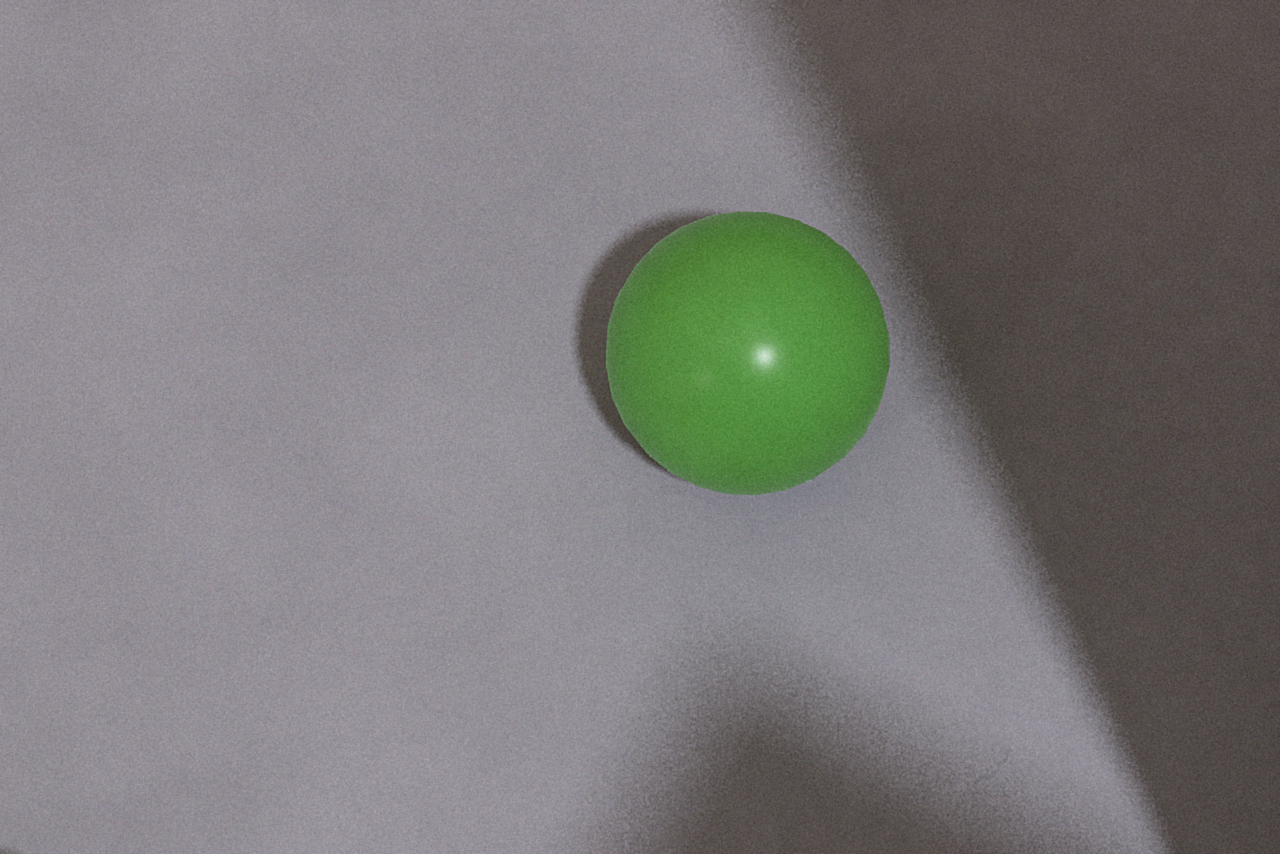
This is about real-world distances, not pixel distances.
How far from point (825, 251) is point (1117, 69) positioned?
7.8 cm

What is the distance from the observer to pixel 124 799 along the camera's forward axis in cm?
31.1

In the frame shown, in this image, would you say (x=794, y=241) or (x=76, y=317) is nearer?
(x=794, y=241)

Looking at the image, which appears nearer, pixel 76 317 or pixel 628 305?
pixel 628 305

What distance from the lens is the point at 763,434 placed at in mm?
297

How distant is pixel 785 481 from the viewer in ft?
1.007

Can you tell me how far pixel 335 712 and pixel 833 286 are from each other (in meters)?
0.092

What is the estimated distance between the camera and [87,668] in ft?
1.043

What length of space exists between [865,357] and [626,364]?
1.27 inches

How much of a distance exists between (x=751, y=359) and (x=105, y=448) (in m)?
0.101

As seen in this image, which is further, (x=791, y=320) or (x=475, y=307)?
(x=475, y=307)

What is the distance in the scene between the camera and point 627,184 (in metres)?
0.345

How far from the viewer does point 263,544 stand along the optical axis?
324 millimetres

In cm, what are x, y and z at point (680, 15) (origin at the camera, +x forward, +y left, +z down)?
(35.6, -0.6, -6.6)

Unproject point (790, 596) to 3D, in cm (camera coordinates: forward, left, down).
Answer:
(32.2, -2.2, 2.4)

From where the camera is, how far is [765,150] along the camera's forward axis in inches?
13.68

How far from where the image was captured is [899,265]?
1.118 ft
